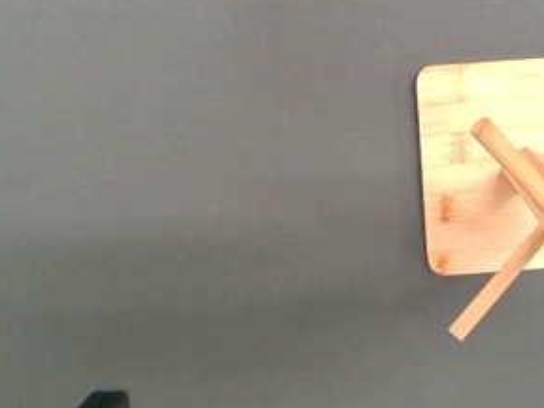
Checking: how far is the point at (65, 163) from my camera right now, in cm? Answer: The point at (65, 163) is at a depth of 59.0 cm.
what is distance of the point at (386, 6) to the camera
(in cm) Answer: Looking through the camera, the point at (386, 6) is about 52.4 cm away.
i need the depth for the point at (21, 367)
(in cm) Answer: The camera is separated from the point at (21, 367) by 63.7 cm.
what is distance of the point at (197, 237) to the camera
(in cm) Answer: The point at (197, 237) appears at a camera distance of 58.8 cm.
